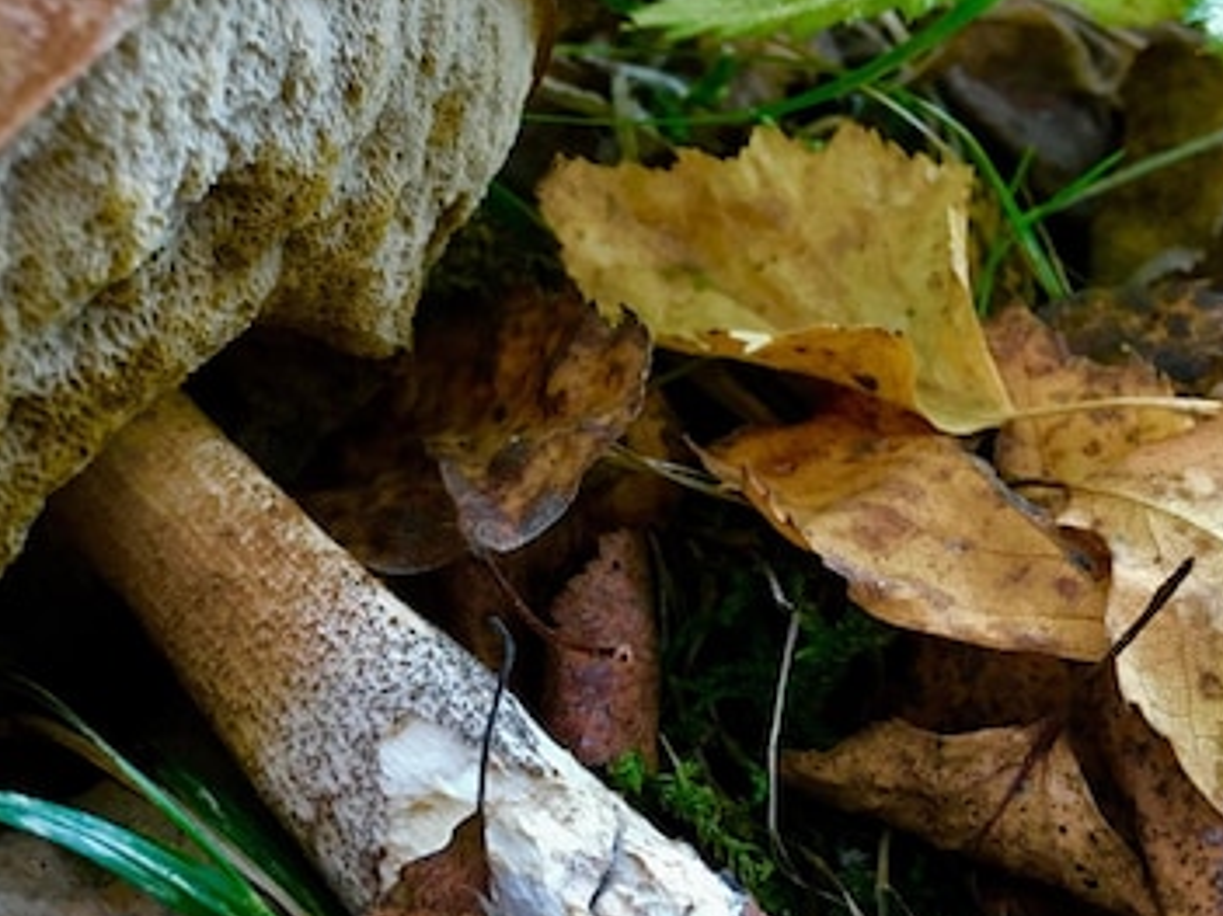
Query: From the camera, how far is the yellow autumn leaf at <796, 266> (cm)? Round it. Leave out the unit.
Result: 27
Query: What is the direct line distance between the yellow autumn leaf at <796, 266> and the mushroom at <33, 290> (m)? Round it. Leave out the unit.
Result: 0.10
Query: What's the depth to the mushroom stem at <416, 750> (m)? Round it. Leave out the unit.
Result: 0.23
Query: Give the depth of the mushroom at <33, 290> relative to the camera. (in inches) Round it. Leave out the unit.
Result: 8
